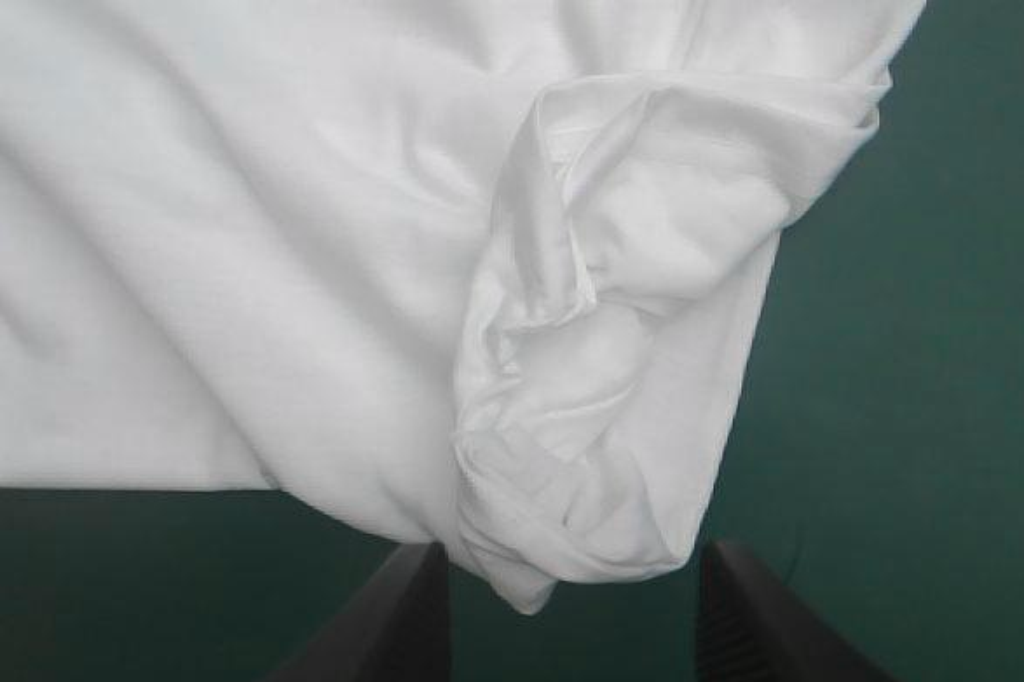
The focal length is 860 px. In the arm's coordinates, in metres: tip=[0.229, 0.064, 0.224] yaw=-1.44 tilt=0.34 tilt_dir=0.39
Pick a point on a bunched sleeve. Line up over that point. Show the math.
Bunched sleeve: pixel (576, 436)
Spot straight below the gripper: (598, 475)
Offset right in the image ≈ -0.007 m
Offset up in the image ≈ 0.011 m
Image right, in the arm's axes = (cos(yaw), sin(yaw)) = (cos(-1.44), sin(-1.44)) = (0.130, -0.991)
Image up, in the arm's axes = (-sin(yaw), cos(yaw)) = (0.991, 0.130)
Move = offset right · image right + offset up · image up = -0.007 · (0.130, -0.991) + 0.011 · (0.991, 0.130) = (0.010, 0.008) m
Target = tip + move = (0.229, 0.064) + (0.010, 0.008) = (0.239, 0.072) m
Length of the move = √(0.010² + 0.008²) = 0.013 m
Lined up to begin with (within 0.02 m)? 0.013 < 0.02, so yes
